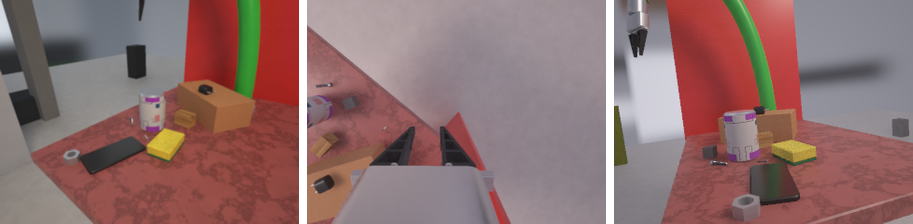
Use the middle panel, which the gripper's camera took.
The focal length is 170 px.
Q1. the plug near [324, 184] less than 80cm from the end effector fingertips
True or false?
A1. True

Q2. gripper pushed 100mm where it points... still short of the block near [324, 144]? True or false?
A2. True

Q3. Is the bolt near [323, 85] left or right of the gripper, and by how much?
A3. 29.2cm to the left

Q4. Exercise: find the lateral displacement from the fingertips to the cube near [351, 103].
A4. 21.1cm to the left

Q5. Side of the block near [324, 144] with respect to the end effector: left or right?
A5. Left

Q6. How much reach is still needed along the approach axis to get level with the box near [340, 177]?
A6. 17.8cm

